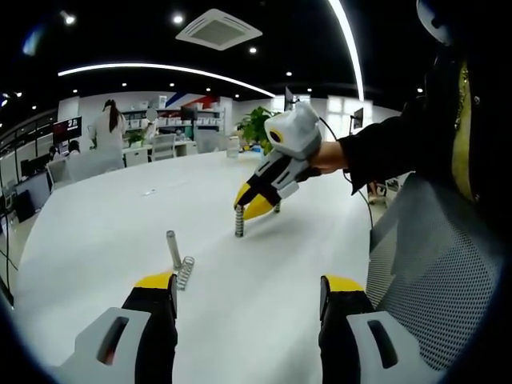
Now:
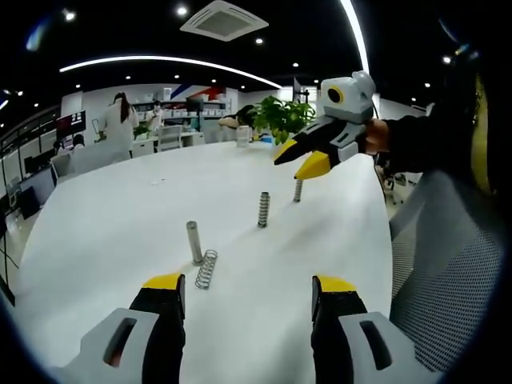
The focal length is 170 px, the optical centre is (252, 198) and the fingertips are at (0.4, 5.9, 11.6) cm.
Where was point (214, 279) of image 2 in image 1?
[191, 282]
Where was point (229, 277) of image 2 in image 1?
[206, 280]
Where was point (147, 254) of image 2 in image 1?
[136, 258]
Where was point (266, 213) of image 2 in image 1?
[242, 223]
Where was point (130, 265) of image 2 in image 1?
[122, 268]
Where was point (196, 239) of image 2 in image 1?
[175, 247]
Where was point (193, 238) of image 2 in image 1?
[172, 246]
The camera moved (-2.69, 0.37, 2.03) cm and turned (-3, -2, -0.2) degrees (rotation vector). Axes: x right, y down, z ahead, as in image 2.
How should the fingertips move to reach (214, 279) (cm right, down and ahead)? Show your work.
Same point in image 1: (191, 282)
Lens distortion: too large to triangulate
Estimated depth ~ 17.4 cm
Right of the camera ~ -4.3 cm
Down from the camera ~ 9.1 cm
Offset = (right, down, depth) - fingertips = (-4.3, 9.1, 17.4) - (0.4, 5.9, 11.6) = (-4.7, 3.2, 5.8) cm
Would closing now pinch that exact spot? no
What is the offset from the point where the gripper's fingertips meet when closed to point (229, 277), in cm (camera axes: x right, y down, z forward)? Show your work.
Same point in image 1: (206, 280)
Lens distortion: too large to triangulate
Estimated depth ~ 17.8 cm
Right of the camera ~ -2.7 cm
Down from the camera ~ 9.0 cm
Offset = (right, down, depth) - fingertips = (-2.7, 9.0, 17.8) - (0.4, 5.9, 11.6) = (-3.1, 3.1, 6.2) cm
Would closing now pinch that exact spot? no
